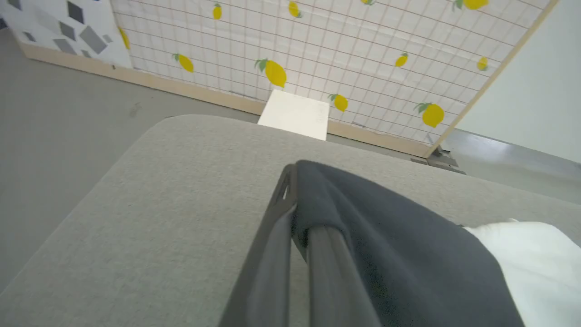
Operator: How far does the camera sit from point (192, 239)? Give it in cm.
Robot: It's 22.1 cm away.
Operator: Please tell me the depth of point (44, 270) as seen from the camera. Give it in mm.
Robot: Point (44, 270) sits about 184 mm away.
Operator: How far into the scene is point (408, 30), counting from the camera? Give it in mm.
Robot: The depth is 630 mm.
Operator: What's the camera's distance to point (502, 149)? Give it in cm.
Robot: 105.0 cm or so.
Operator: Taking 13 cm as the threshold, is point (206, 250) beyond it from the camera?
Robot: yes
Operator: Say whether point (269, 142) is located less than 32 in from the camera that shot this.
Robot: yes
